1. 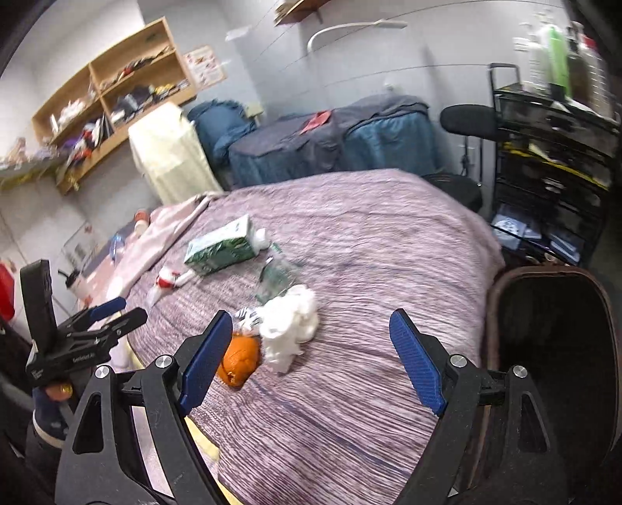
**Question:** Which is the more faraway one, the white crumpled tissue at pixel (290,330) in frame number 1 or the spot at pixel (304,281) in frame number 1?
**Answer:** the spot at pixel (304,281) in frame number 1

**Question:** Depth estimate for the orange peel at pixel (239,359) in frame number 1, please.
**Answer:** 226 mm

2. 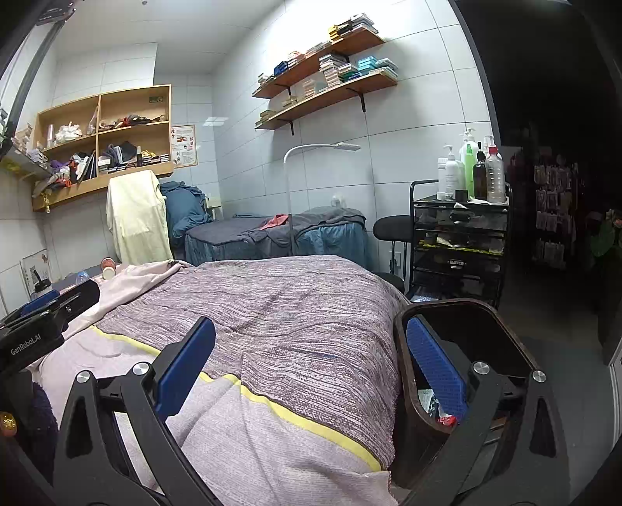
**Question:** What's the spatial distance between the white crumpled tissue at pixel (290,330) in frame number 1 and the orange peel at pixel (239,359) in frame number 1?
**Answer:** 70 mm

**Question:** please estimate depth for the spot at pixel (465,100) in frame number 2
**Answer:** 816 mm

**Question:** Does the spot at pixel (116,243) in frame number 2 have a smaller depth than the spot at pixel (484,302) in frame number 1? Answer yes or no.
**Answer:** no

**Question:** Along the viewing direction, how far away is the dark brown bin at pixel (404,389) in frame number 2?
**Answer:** 249 mm

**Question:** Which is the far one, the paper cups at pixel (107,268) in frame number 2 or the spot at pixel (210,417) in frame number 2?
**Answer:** the paper cups at pixel (107,268) in frame number 2

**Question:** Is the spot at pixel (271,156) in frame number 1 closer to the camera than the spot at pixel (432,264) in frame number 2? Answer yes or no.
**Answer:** no

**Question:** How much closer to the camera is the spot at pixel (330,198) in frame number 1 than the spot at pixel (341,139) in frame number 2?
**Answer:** 1078 mm

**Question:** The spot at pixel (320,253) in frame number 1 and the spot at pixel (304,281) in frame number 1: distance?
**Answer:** 38 mm

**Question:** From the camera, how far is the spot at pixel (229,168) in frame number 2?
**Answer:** 2706 mm

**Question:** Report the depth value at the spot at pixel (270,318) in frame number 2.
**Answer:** 414 mm

